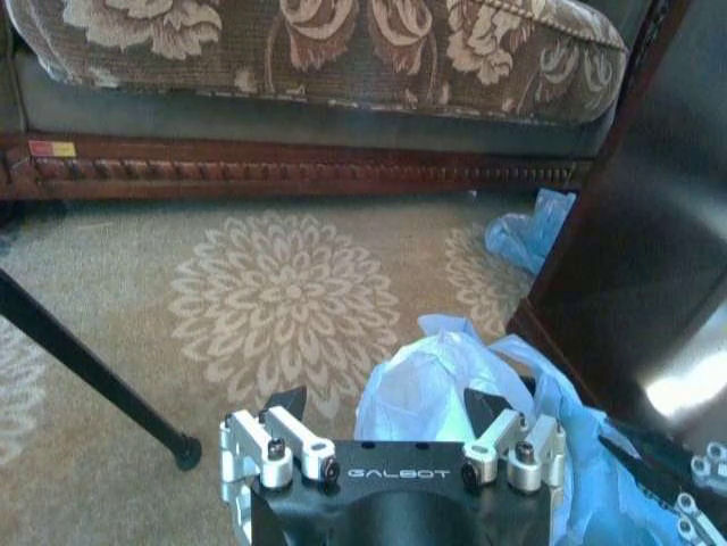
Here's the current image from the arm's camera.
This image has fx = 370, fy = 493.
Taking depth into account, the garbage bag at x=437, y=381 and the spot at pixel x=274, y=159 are 0.616 metres apart.
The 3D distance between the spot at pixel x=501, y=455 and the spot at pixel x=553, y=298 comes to 0.696 metres.
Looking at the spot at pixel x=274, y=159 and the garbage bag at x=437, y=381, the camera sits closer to the garbage bag at x=437, y=381.
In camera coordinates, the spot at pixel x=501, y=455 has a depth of 0.134 metres.
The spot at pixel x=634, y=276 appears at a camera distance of 0.616 metres.
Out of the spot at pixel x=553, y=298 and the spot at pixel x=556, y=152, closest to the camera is the spot at pixel x=553, y=298.
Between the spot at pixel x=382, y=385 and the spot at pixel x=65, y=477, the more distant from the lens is the spot at pixel x=65, y=477.
